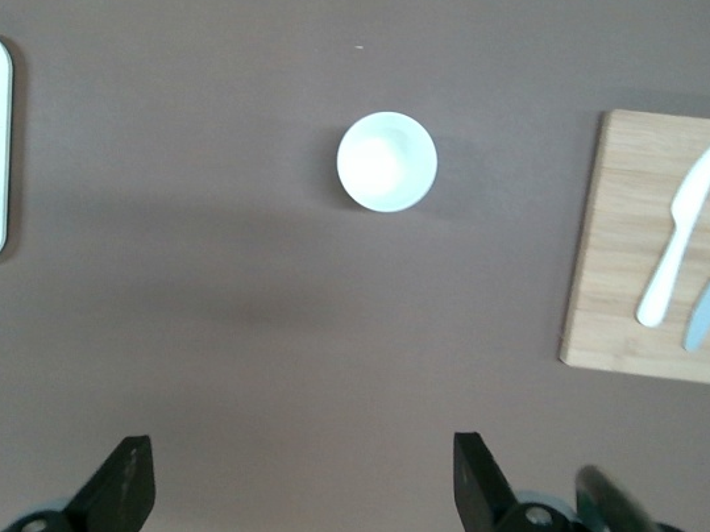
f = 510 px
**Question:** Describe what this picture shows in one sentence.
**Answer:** A plain grey-brown surface holds a small round white cup or bowl, a light wooden board with a white knife and part of a light blue utensil on it, and the edge of a pale object at the left, with black gripper parts along the bottom.

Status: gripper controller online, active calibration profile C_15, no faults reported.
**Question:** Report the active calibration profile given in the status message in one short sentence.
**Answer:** The active calibration profile is C_15.

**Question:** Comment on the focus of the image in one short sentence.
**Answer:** The image is slightly soft, but the main objects are still easy to make out.

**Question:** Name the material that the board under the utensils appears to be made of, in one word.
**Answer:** Wood

**Question:** In this picture, how far from the camera is pixel (218, 165)?
**Answer:** I'd estimate 47.5 centimeters.

**Question:** How far does pixel (665, 275) lie from the point of view of this shot?
**Answer:** Maybe 47.3 centimeters.

**Question:** Distance, pixel (270, 512) to the cup at (386, 161)?
**Answer:** 37.8 centimeters or so.

**Question:** How far into the scene is the cup at (386, 161), counting from the camera?
**Answer:** 45.4 centimeters from the camera.

